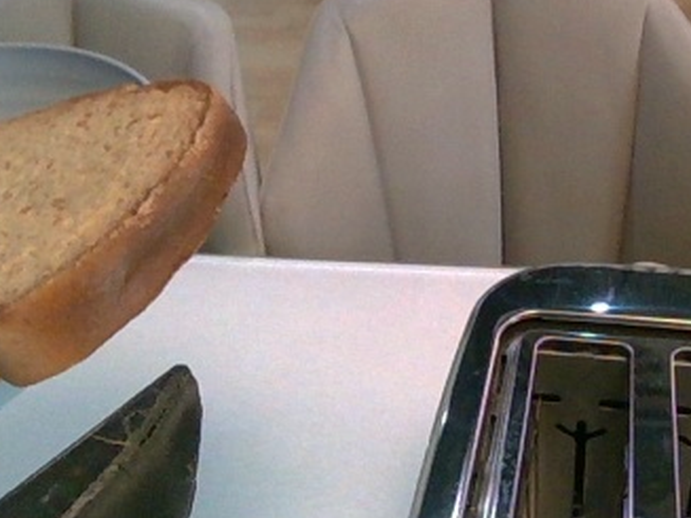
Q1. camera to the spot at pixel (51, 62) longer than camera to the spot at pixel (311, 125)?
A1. no

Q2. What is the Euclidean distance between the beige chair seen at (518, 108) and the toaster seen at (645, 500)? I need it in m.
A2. 0.646 meters

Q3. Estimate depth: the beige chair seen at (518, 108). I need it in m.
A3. 0.856 meters

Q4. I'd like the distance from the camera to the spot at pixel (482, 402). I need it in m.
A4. 0.308 meters

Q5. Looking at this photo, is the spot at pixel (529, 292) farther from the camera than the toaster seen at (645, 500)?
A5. yes

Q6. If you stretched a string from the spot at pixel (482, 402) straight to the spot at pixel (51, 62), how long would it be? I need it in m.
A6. 0.202 meters

